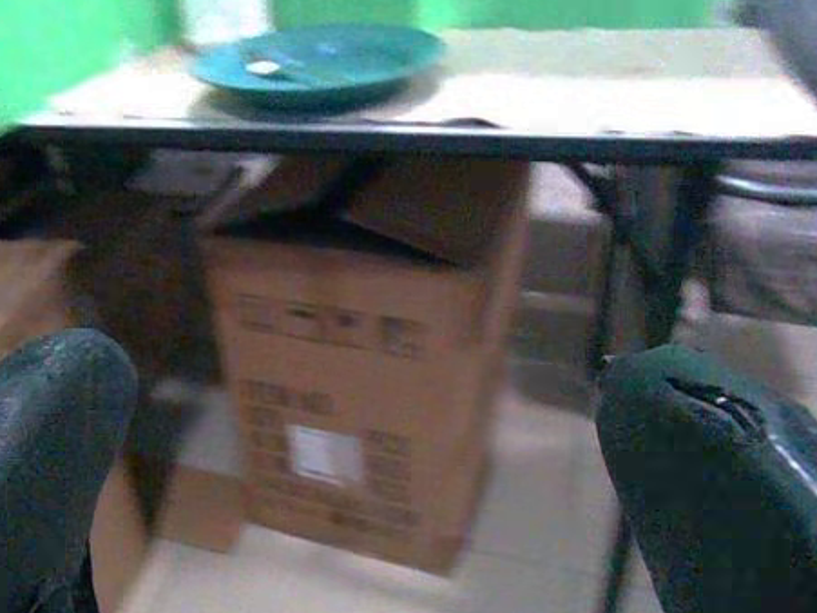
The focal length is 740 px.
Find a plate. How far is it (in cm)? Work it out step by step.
Position in the image: (336, 66)
Endpoints: (192, 73), (435, 63)
Apparent span = √((435 − 192)² + (73 − 63)²) = 243 px
Actual span ≈ 21.4 cm
Distance = focal length × actual span ÷ apparent span = 740 × 21.4 ÷ 243 = 65.2 cm
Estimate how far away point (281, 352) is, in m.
0.889
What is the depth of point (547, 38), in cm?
77.3
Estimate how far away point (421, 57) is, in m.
0.666
